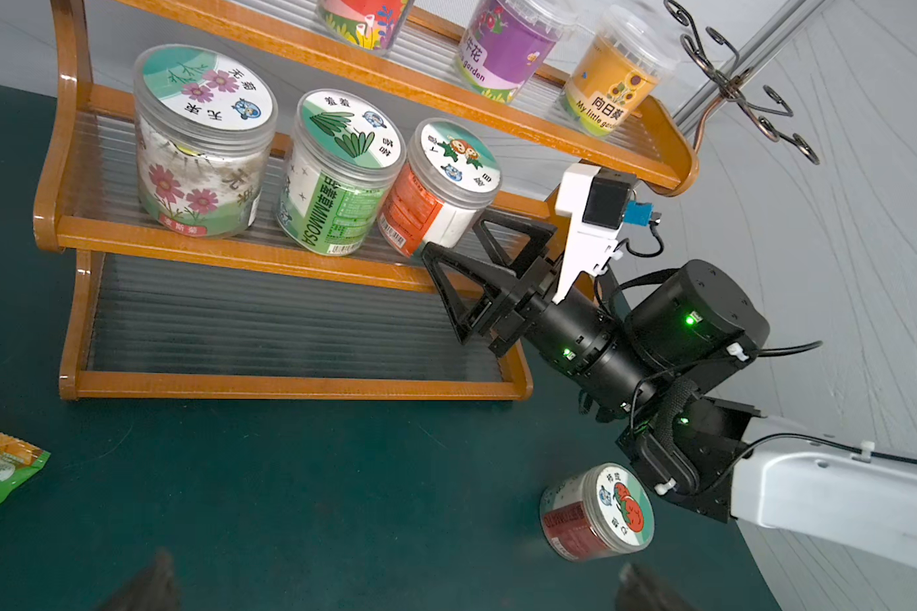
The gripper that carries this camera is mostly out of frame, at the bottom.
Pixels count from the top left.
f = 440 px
### Is the seed jar at (207,112) less than 0.12 m from the gripper's fingertips?
No.

